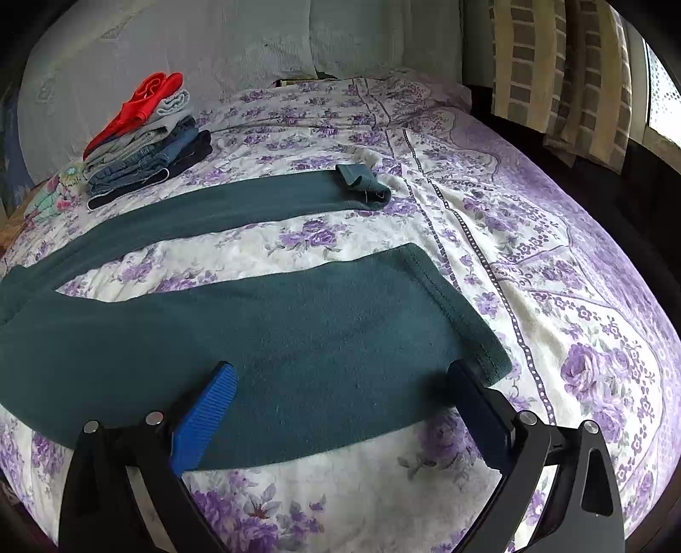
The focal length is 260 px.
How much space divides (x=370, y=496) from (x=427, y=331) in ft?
0.272

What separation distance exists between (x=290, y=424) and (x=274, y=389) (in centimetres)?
1.8

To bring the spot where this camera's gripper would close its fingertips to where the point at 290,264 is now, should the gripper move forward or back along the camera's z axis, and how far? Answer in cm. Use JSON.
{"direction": "forward", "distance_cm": 4.0}

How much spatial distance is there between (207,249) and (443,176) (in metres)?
0.280

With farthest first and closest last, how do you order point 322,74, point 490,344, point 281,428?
point 322,74 > point 490,344 > point 281,428

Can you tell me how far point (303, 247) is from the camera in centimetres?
18.2

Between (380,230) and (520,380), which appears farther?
(380,230)

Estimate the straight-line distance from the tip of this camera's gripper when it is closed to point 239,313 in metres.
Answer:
0.064

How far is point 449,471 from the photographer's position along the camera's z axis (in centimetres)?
7.8

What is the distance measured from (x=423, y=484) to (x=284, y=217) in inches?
8.31

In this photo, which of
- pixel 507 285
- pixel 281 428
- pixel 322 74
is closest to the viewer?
pixel 281 428

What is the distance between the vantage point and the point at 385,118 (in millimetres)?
492

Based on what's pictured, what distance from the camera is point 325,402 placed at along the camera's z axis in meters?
0.102

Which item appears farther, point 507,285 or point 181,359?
point 507,285

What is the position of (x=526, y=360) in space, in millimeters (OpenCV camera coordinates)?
(99, 38, 112)

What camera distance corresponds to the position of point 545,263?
0.556 feet

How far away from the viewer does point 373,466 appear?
0.082m

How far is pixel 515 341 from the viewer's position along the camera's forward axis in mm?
121

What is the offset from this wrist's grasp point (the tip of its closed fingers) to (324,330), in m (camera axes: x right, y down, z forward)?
(-0.010, -0.016, 0.001)

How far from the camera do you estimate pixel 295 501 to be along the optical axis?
7.2 centimetres

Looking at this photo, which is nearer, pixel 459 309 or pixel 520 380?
pixel 520 380

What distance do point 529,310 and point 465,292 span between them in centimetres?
4.7

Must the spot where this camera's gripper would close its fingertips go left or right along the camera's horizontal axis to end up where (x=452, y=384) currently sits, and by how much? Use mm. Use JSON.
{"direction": "right", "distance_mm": 46}

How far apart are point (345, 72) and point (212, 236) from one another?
669 millimetres

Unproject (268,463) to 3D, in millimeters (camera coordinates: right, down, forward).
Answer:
(-29, 67, 83)

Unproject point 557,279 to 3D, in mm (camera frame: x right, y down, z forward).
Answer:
(172, -8, 156)

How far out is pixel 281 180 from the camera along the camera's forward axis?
0.276m
